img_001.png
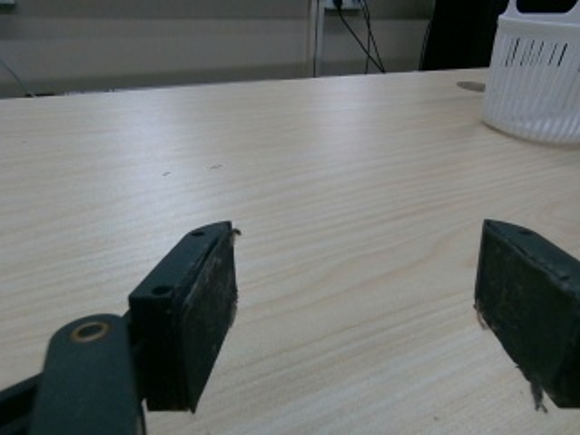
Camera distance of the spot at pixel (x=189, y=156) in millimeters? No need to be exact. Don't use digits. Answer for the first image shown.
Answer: two hundred ninety-six millimetres
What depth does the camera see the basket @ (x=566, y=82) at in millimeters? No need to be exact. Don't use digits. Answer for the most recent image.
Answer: three hundred eleven millimetres
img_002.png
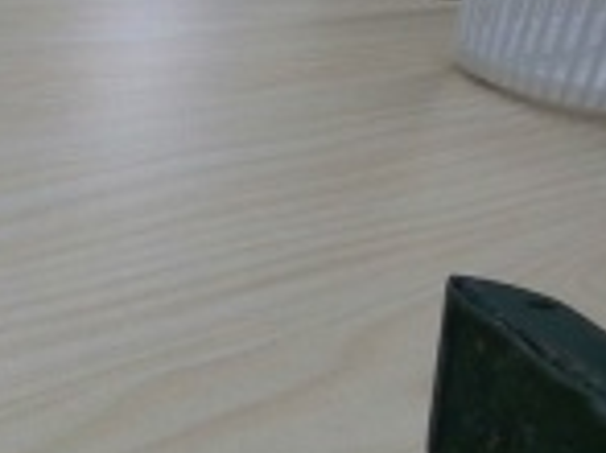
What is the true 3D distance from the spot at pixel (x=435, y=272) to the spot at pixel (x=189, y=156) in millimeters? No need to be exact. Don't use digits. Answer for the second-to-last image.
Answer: one hundred ninety-three millimetres
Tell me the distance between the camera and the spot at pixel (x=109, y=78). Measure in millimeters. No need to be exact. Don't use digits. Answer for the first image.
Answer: one thousand four hundred eighteen millimetres
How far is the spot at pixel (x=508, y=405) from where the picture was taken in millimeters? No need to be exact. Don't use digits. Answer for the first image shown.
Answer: one hundred thirty-five millimetres
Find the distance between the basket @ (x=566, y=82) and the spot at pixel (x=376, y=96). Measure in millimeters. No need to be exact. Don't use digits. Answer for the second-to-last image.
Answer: one hundred ninety millimetres
